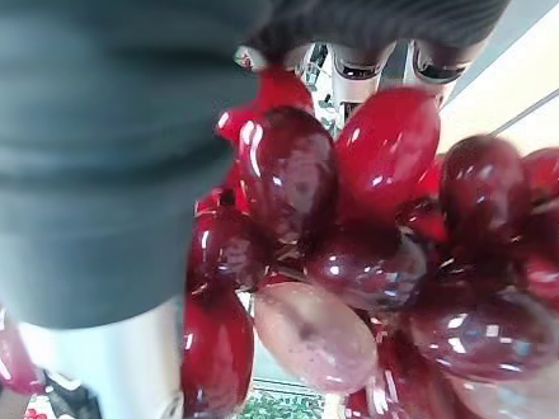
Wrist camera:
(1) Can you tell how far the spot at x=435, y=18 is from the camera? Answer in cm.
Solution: 7.9
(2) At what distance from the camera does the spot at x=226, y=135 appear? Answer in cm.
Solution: 9.6
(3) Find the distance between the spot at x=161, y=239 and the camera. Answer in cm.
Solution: 5.7
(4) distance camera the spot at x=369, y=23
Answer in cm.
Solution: 7.6
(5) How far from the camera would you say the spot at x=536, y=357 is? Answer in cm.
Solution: 7.2
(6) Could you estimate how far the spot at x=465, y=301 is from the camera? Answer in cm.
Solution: 7.8
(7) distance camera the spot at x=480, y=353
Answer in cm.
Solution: 7.4
